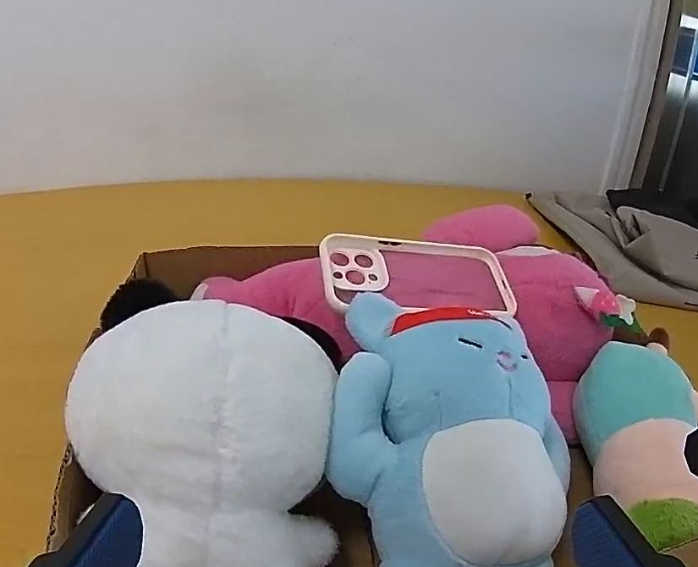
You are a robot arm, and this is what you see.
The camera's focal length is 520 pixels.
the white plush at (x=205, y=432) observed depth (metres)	0.220
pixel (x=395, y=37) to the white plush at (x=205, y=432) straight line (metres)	0.760
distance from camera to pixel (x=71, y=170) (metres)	0.797
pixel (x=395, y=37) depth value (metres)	0.797
